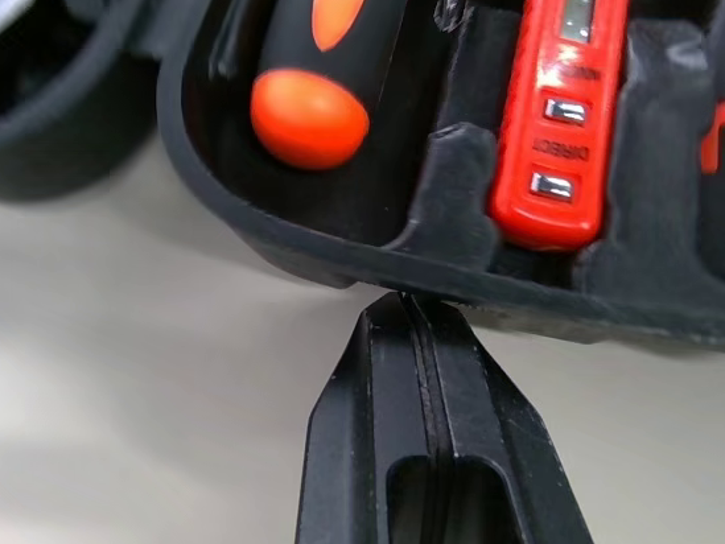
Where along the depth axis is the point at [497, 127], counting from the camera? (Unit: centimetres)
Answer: About 10.1 cm.
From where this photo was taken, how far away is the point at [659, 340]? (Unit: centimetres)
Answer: The point at [659, 340] sits about 7.3 cm away.
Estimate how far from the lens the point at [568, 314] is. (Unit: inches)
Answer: 2.9 in.
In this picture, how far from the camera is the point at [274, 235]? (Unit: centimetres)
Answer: The camera is 7.9 cm from the point at [274, 235].
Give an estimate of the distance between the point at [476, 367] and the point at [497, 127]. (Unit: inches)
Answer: My estimate is 2.0 in.
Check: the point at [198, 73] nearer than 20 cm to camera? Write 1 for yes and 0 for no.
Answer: 1
